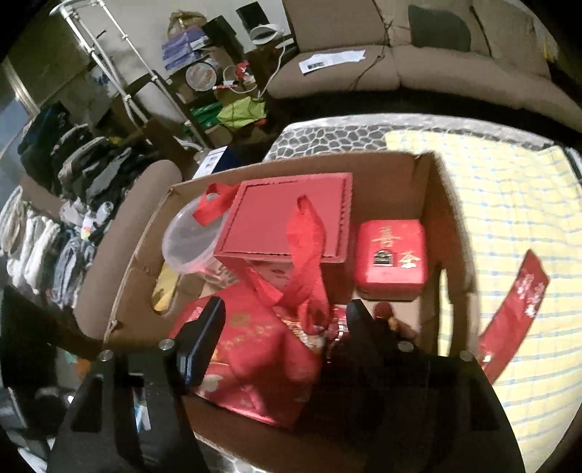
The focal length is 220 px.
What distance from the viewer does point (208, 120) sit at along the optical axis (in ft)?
4.41

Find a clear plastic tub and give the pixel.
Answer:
(189, 240)

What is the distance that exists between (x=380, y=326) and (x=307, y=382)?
0.435ft

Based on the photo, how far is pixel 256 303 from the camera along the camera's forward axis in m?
0.26

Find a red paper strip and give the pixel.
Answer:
[517, 313]

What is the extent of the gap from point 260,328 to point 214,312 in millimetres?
138

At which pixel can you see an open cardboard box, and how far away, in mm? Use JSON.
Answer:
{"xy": [400, 175], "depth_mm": 190}

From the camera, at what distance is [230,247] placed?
0.681 feet

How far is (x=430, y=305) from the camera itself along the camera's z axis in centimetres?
18.4

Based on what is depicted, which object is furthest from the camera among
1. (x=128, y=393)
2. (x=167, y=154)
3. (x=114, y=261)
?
(x=167, y=154)

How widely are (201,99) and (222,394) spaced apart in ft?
5.64

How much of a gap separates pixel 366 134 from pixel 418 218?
0.904 ft

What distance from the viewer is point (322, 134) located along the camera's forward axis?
464 millimetres

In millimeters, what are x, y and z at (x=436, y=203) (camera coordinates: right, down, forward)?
(135, -34, 166)

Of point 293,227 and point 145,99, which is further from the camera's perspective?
point 145,99

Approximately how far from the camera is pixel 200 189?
11.21 inches

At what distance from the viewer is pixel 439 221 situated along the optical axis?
0.16m

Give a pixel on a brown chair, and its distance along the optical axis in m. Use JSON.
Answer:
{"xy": [124, 233], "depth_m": 0.590}

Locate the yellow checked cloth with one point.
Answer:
[509,204]

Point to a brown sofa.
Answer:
(418, 62)

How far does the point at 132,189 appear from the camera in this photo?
695mm

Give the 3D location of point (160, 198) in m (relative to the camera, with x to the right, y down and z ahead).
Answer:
(-0.455, -0.154, 0.712)

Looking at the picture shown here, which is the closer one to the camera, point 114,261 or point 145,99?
point 114,261
